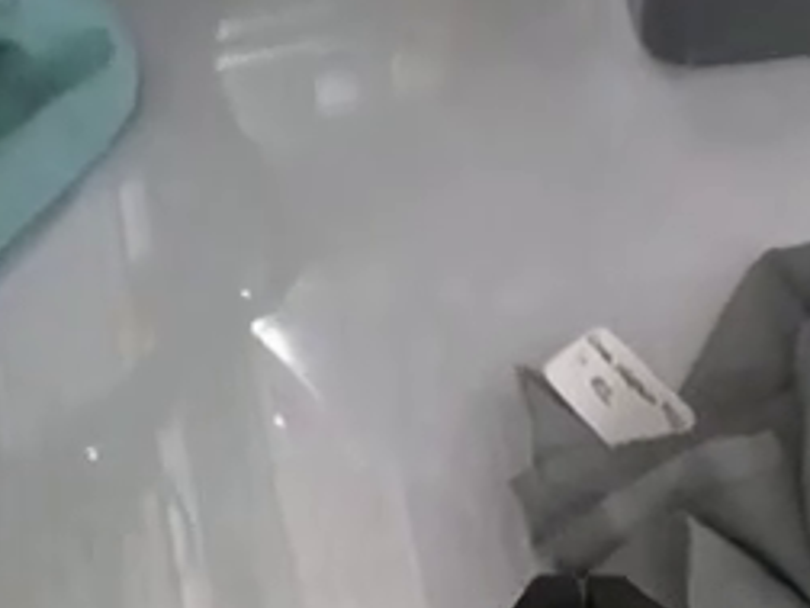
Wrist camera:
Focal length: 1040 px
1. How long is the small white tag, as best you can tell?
approximately 46 millimeters
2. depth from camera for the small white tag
approximately 369 millimeters
